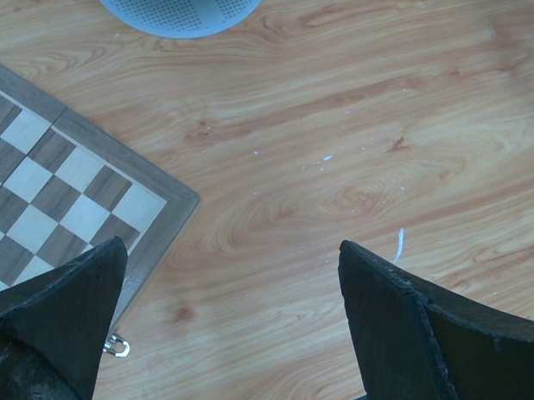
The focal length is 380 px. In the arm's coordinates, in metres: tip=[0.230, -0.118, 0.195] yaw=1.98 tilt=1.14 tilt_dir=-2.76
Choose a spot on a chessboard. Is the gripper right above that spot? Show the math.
Chessboard: pixel (2, 186)
Going straight down, the gripper lands at: (219, 276)
Gap right in the image ≈ -0.182 m
Gap up in the image ≈ 0.069 m
Image right, in the arm's axes = (cos(yaw), sin(yaw)) = (cos(1.98), sin(1.98)) = (-0.398, 0.917)
Image up, in the arm's axes = (-sin(yaw), cos(yaw)) = (-0.917, -0.398)
Move = gap right × image right + gap up × image up = -0.182 × (-0.398, 0.917) + 0.069 × (-0.917, -0.398) = (0.009, -0.194) m
Target = tip + move = (0.230, -0.118) + (0.009, -0.194) = (0.239, -0.312) m
Distance to move = √(0.009² + (-0.194)²) = 0.194 m
Lined up (within 0.02 m)? 0.194 ≥ 0.02, so no
